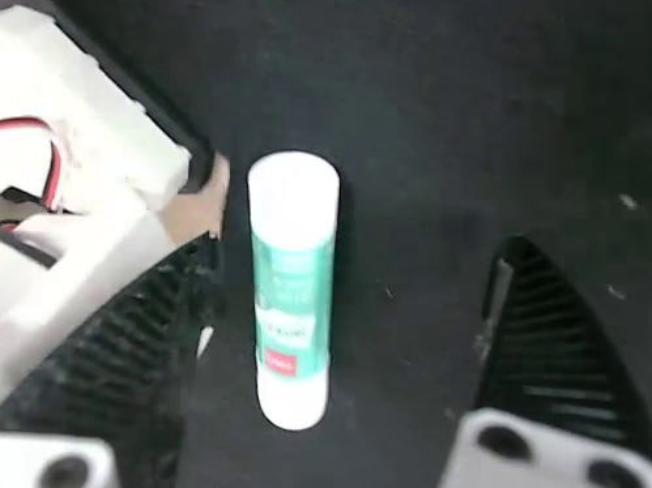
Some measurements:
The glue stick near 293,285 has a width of 2.0cm.
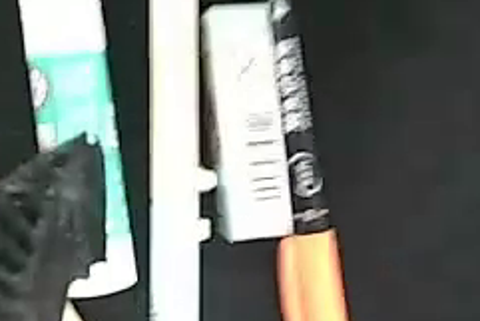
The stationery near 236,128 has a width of 1.7cm.
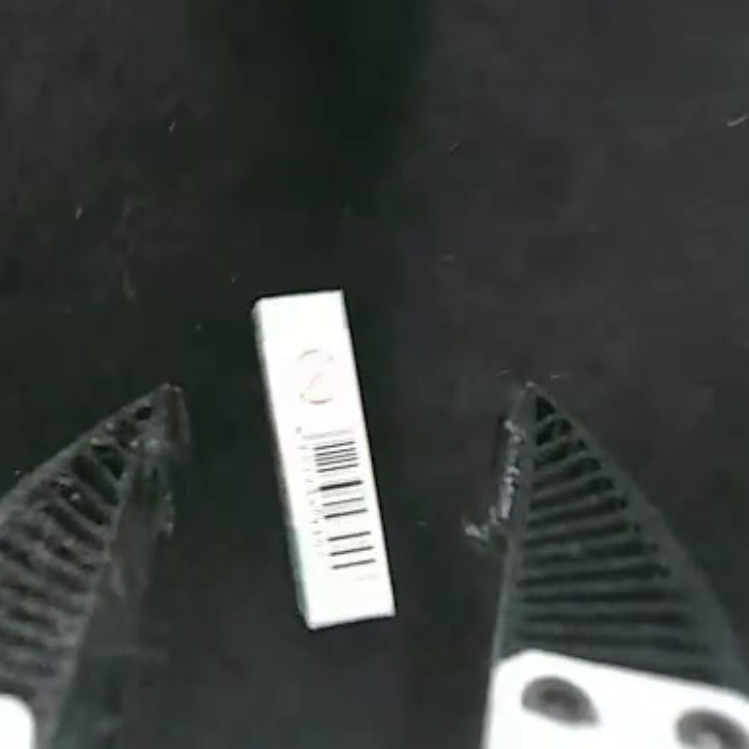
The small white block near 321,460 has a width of 1.7cm.
